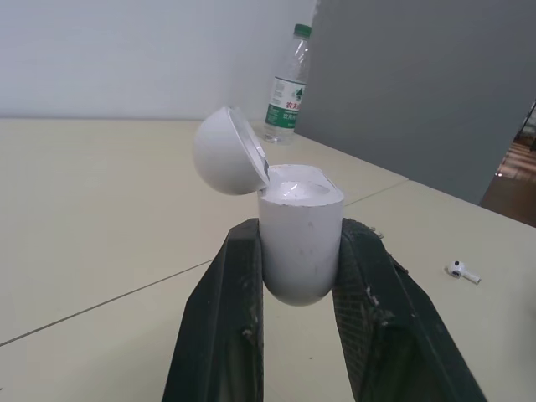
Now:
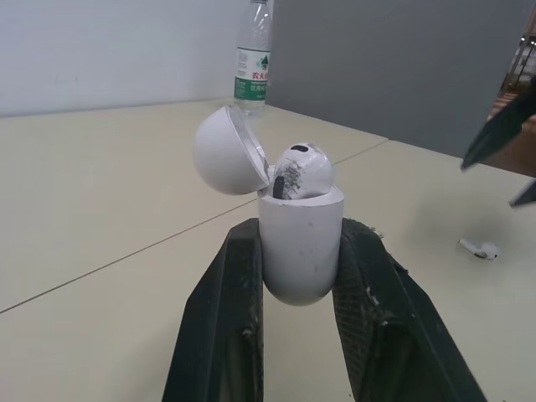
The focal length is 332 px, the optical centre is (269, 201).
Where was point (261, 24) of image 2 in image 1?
[301, 58]
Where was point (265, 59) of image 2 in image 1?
[301, 91]
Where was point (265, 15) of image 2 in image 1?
[306, 50]
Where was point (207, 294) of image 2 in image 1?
on the gripper
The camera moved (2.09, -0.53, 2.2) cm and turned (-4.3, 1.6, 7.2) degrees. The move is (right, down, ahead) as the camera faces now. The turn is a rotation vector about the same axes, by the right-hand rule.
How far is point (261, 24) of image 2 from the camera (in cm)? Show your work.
In image 1: (301, 58)
Lens distortion: small
With the camera's turn undone = (301, 58) rotated by (4.3, -1.6, -7.2) degrees = (272, 25)
Parallax in x = 272 - 261 = 11 px
Pixels from centre = 272 - 269 = 3 px
Depth = (focal length * move right - pixels from centre * move ahead) / parallax = (332 * 2.09 - 3 * 2.2) / 11 = (693.88 - 6.6) / 11 = 687.28 / 11 = 62.5 cm
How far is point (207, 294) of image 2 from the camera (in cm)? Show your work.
In image 1: it moves with the camera, so can't triangulate
Estimated depth ≈ 6.5 cm
